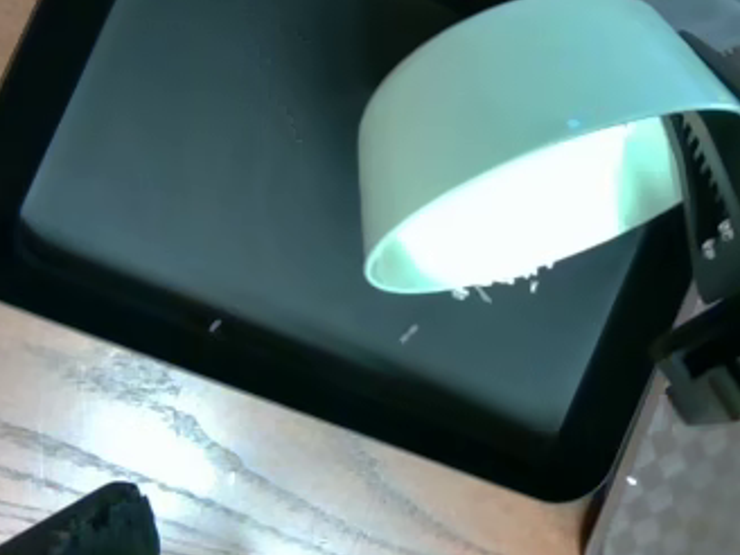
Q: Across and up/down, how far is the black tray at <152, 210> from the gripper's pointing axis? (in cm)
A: 13 left / 4 down
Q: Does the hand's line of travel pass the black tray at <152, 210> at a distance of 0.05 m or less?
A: No.
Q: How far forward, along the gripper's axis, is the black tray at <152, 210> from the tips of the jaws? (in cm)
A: 21
